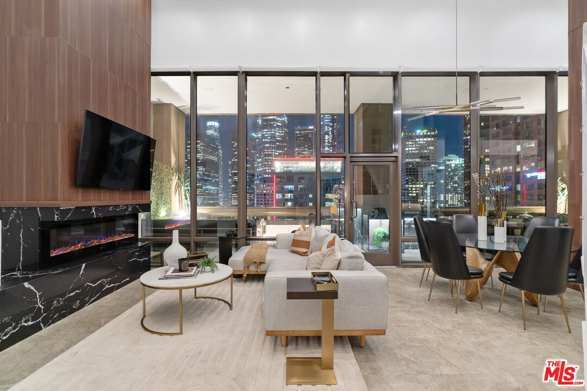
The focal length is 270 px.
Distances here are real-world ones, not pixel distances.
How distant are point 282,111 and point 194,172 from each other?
76.2 inches

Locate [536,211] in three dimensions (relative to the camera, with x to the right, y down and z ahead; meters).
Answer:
(4.29, 0.28, 4.83)

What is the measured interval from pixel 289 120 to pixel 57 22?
10.6 ft

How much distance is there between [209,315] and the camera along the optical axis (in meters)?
2.74

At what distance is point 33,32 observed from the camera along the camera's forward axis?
2713 mm

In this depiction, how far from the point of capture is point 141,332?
2408 millimetres

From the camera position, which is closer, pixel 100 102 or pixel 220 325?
pixel 220 325

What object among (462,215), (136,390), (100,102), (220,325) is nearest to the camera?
(136,390)

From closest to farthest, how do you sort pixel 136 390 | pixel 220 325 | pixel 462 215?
1. pixel 136 390
2. pixel 220 325
3. pixel 462 215

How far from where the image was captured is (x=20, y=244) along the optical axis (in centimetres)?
271

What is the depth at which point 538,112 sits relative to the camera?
4.87m

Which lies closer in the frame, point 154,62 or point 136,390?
point 136,390

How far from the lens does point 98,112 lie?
326 cm

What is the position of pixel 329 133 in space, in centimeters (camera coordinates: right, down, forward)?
(65, -112, 494)

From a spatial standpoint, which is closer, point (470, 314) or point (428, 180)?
point (470, 314)

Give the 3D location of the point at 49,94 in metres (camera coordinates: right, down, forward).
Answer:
(-2.42, -1.00, 2.71)

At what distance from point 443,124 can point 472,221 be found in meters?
1.80

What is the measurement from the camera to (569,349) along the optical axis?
2.21 m

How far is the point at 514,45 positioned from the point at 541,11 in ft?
2.28

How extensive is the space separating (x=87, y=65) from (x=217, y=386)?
3504 millimetres

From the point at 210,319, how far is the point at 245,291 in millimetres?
835

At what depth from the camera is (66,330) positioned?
2.48 m

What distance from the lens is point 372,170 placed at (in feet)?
16.3
